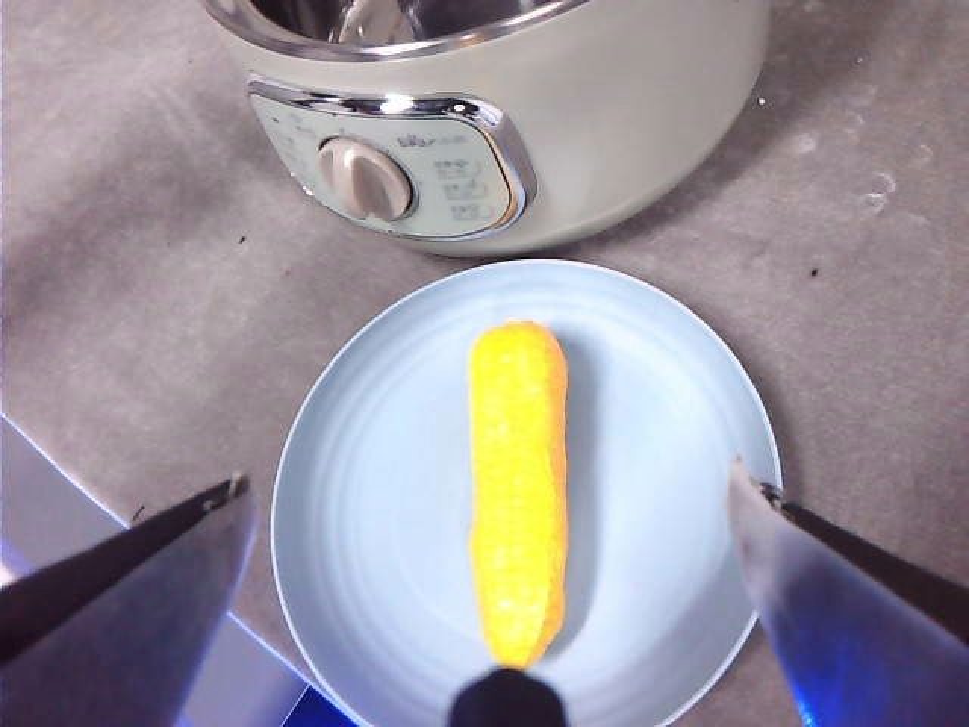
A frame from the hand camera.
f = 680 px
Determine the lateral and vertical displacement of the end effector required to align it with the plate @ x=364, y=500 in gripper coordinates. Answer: Left by 2.3 inches, down by 3.6 inches.
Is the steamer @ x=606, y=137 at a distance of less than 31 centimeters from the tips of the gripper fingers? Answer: Yes.
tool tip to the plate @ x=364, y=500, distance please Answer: 7.0 inches.
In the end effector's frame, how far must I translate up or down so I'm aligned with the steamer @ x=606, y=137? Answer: Up by 2.3 inches.
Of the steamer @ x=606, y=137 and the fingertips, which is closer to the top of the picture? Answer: The steamer @ x=606, y=137.
